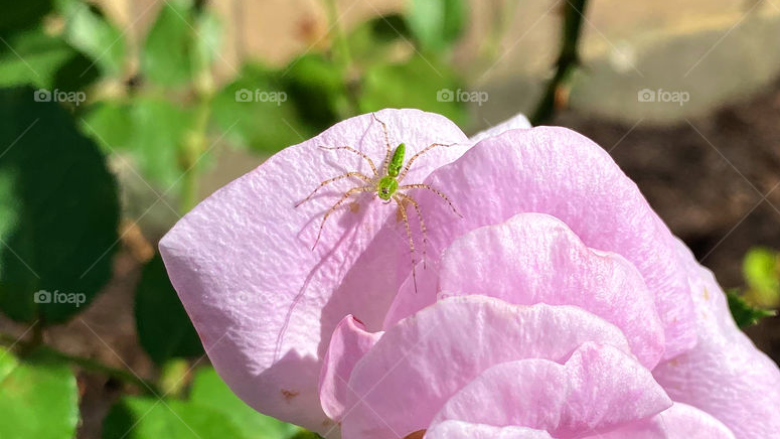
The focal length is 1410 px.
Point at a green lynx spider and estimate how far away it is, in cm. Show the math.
Pixel: (385, 186)
Edges: (323, 180), (462, 216)
Size in the image = √((462 - 323)² + (216 - 180)²) = 144 px
Real size ≈ 2.7 cm
Depth = focal length × real size / size in the image = 1410 × 2.7 / 144 = 26.4 cm
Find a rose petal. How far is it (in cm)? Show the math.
Pixel: (284, 270)
Edges: (220, 373), (405, 110)
Size in the image = √((405 - 220)² + (373 - 110)²) = 322 px
Real size ≈ 6.1 cm
Depth = focal length × real size / size in the image = 1410 × 6.1 / 322 = 26.7 cm
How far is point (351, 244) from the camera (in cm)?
27.4
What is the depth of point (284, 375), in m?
0.274
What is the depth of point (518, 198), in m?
0.266
